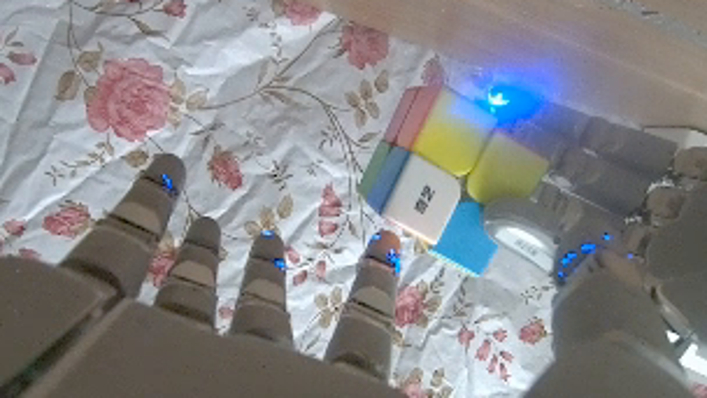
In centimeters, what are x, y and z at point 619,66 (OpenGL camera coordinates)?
(26.9, 12.4, -55.5)

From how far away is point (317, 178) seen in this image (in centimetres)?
59.0

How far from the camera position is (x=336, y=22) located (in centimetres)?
59.3

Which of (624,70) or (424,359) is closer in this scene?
(624,70)

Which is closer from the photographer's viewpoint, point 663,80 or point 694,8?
point 694,8

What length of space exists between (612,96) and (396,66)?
0.280 m

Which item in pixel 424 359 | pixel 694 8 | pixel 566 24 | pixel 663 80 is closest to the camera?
pixel 694 8

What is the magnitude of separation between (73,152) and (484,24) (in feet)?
1.373

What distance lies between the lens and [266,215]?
575mm

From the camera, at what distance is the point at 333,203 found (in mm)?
599

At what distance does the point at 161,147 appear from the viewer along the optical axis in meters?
0.535

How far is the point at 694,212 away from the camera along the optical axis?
22.0cm

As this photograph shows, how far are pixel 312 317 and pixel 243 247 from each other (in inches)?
4.50

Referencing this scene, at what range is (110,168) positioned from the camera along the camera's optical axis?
51.6 cm

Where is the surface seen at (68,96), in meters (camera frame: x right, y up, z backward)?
(-0.280, 0.092, -0.495)

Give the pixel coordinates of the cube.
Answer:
(447,180)

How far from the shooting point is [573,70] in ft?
1.978

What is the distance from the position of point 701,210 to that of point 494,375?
0.506 meters
